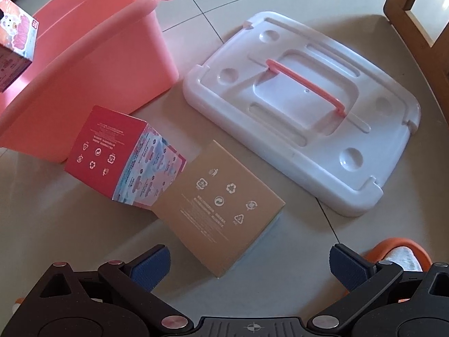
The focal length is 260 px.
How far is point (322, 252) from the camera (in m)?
0.266
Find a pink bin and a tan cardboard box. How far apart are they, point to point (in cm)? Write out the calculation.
Pink bin: at (101, 52), depth: about 19.1 cm
Tan cardboard box: at (216, 205), depth: about 17.4 cm
Gap in the image plane: about 18.5 cm
Depth gap = 19.1 - 17.4 = 1.7 cm
Distance = sqrt(gap in the image plane^2 + depth gap^2) = sqrt(18.5^2 + 1.7^2) = 18.6 cm
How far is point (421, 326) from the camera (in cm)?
4.7
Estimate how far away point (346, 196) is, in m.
0.257
